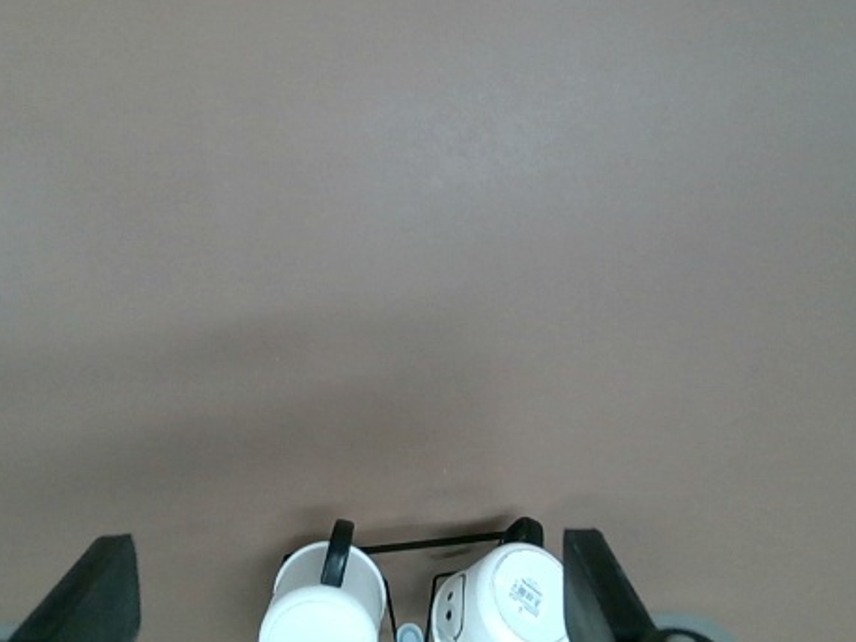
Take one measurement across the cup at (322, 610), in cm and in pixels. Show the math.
Real span ≈ 8.1 cm
Edges: (273, 594), (378, 628)
Span in the image = sqrt((378 - 273)^2 + (628 - 594)^2) = 110 px
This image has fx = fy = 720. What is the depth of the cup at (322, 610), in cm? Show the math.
Depth = focal length * real span / span in the image = 720 * 8.1 / 110 = 53.0 cm
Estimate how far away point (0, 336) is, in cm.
64.1
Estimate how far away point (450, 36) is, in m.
0.61
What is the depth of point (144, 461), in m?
0.65
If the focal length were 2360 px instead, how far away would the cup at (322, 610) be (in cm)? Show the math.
Depth = focal length * real span / span in the image = 2360 * 8.1 / 110 = 173.8 cm
